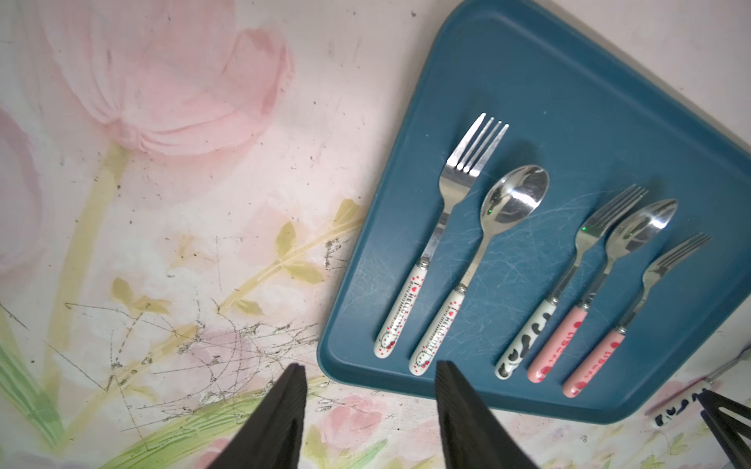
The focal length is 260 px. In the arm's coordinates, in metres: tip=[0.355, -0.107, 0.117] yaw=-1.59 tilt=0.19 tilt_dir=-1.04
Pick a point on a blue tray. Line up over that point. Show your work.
Blue tray: pixel (608, 134)
Spot straight below the gripper: (349, 258)
Offset right in the picture ≈ 0.179 m
Offset up in the picture ≈ 0.074 m
Picture right, in the arm's axes = (cos(yaw), sin(yaw)) = (cos(-1.59), sin(-1.59)) = (-0.019, -1.000)
Picture up, in the arm's axes = (-sin(yaw), cos(yaw)) = (1.000, -0.019)
Move = offset right × picture right + offset up × picture up = 0.179 × (-0.019, -1.000) + 0.074 × (1.000, -0.019) = (0.071, -0.180) m
New position = tip + move = (0.355, -0.107) + (0.071, -0.180) = (0.426, -0.287) m
Length of the move = √(0.071² + (-0.180)²) = 0.193 m
Lined up before the move (within 0.02 m)? 0.193 ≥ 0.02, so no
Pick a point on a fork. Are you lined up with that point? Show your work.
Fork: pixel (465, 163)
Spot straight below the gripper: (349, 258)
Offset right in the picture ≈ 0.075 m
Offset up in the picture ≈ 0.058 m
Picture right, in the arm's axes = (cos(yaw), sin(yaw)) = (cos(-1.59), sin(-1.59)) = (-0.019, -1.000)
Picture up, in the arm's axes = (-sin(yaw), cos(yaw)) = (1.000, -0.019)
Move = offset right × picture right + offset up × picture up = 0.075 × (-0.019, -1.000) + 0.058 × (1.000, -0.019) = (0.057, -0.076) m
New position = tip + move = (0.355, -0.107) + (0.057, -0.076) = (0.412, -0.183) m
Length of the move = √(0.057² + (-0.076)²) = 0.095 m
Lined up (within 0.02 m)? 0.095 ≥ 0.02, so no
